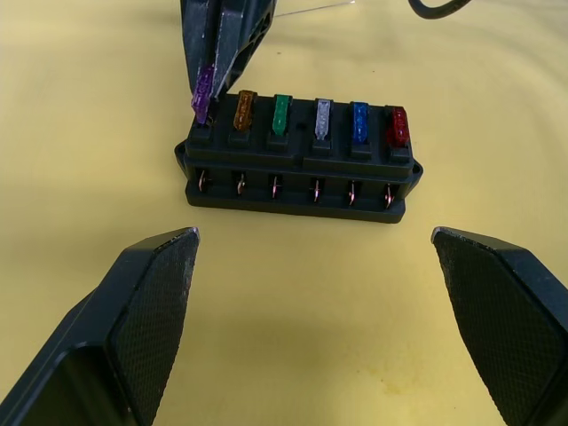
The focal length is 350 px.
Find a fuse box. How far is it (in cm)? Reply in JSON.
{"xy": [280, 153], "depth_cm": 14.1}
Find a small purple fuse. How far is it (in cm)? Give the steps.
Position in the image: (201, 97)
Edges: (197, 121), (206, 67)
Size in the image = sqrt((206 - 197)**2 + (121 - 67)**2) = 55 px
Actual size ~ 2.0 cm
Depth = focal length * actual size / size in the image = 350 * 2.0 / 55 = 12.7 cm
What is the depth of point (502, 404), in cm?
7.1
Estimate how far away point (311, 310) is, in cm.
13.3
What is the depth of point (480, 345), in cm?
7.8
